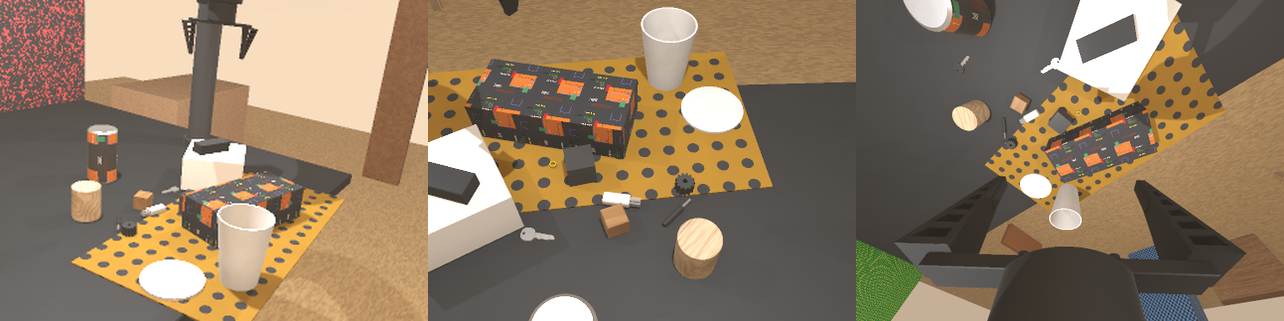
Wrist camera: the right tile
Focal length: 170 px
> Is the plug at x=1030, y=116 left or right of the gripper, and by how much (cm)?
The lateral shift required before the jaws line up with the plug at x=1030, y=116 is 10.3 cm left.
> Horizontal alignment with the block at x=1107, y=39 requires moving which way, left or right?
For alignment with the block at x=1107, y=39, the direction of travel is right.
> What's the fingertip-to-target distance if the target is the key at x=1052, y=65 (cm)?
The gap between the jaw tips and the key at x=1052, y=65 is about 31.9 cm.
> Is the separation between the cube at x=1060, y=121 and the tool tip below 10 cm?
No.
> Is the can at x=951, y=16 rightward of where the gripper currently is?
No.
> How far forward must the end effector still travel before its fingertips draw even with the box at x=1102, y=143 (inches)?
Along where the gripper points, the separation between its tips and the box at x=1102, y=143 is 9.4 in.
